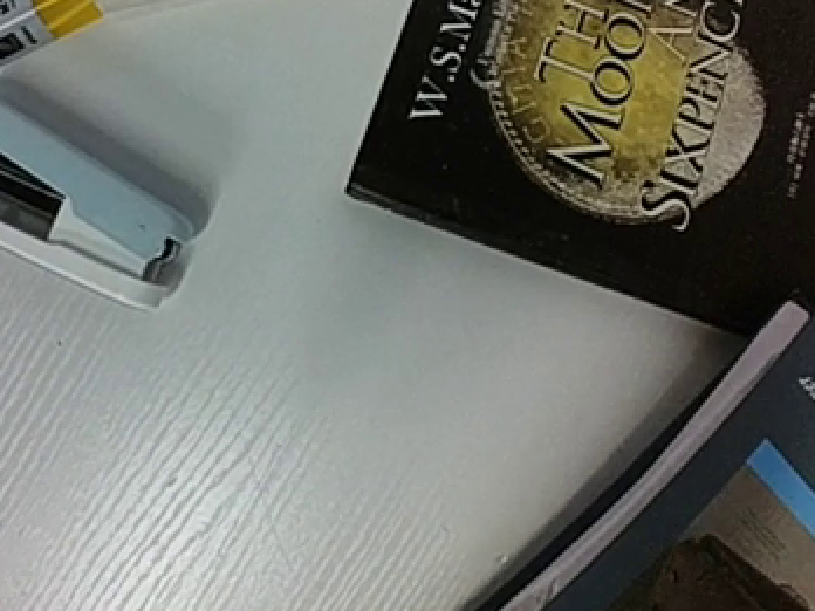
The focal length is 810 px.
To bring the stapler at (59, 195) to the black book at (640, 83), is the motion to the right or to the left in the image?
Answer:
right
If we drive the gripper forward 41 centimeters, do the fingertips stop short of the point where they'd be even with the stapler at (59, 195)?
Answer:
no
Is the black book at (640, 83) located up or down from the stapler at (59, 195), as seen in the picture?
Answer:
up
